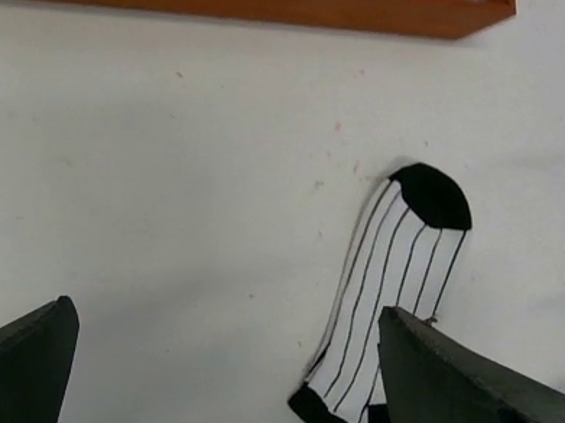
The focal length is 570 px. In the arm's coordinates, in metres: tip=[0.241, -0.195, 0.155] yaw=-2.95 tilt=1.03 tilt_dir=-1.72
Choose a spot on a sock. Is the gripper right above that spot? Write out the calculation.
Sock: at (415, 223)
Spot straight below the gripper: (92, 299)
Error right in the image ~ 0.208 m
Error up in the image ~ 0.050 m
Image right, in the arm's axes = (cos(yaw), sin(yaw)) = (cos(-2.95), sin(-2.95)) = (-0.982, -0.190)
Image up, in the arm's axes = (-sin(yaw), cos(yaw)) = (0.190, -0.982)
Move = error right * image right + error up * image up = 0.208 * (-0.982, -0.190) + 0.050 * (0.190, -0.982) = (-0.195, -0.089) m
Goal = tip + move = (0.241, -0.195) + (-0.195, -0.089) = (0.046, -0.284) m
Length of the move = sqrt((-0.195)**2 + (-0.089)**2) = 0.214 m
Lined up (within 0.02 m)? 0.214 >= 0.02, so no
